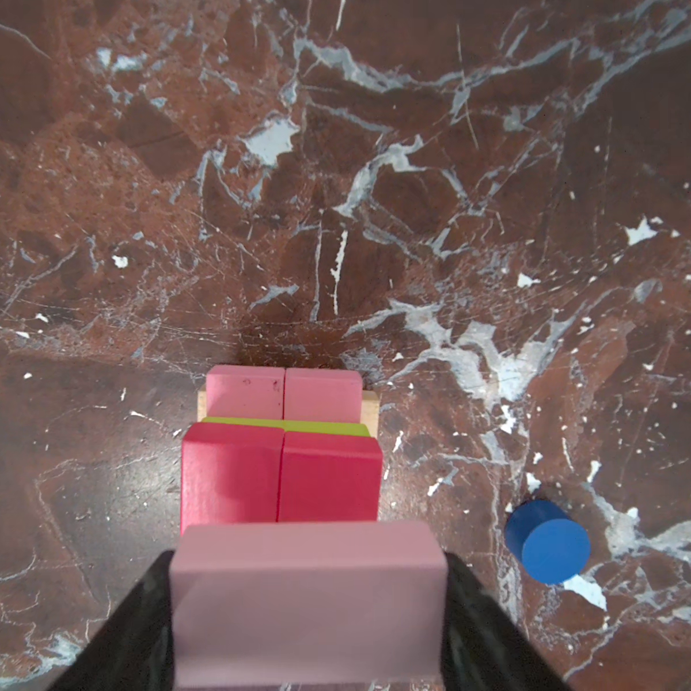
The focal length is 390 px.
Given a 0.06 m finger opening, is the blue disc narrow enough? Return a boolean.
True
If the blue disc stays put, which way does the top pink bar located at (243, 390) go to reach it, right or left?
Right.
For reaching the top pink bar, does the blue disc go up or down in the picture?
Up.
